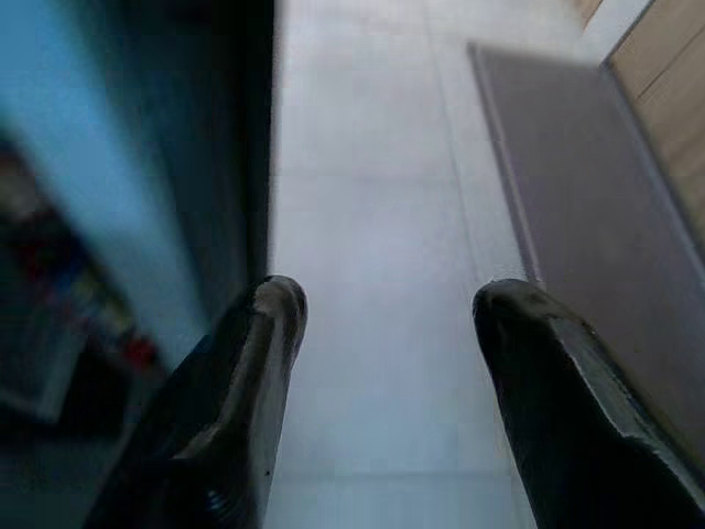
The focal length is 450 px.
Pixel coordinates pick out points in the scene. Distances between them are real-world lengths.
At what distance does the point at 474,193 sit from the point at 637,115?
621 millimetres

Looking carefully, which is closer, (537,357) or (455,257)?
(537,357)

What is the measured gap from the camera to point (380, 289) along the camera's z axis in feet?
2.83

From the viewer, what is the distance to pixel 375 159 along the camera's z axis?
100.4 centimetres

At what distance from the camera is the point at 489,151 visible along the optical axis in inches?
42.05

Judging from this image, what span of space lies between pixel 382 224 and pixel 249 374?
0.87 metres

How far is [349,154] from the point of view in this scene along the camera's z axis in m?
1.00

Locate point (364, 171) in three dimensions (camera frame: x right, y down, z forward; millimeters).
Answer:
(26, -196, 984)

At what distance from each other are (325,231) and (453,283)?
0.901ft

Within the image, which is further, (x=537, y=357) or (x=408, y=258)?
(x=408, y=258)

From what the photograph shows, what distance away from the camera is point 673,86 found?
46.26 inches

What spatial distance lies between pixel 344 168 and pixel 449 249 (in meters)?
0.29

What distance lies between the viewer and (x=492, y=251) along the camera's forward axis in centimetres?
93.1

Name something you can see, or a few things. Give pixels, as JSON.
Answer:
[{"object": "grey mat", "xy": [573, 142]}]

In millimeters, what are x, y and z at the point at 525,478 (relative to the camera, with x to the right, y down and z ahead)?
(32, 40, 81)

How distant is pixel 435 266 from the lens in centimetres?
89.9

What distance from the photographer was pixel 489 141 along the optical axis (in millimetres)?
1084
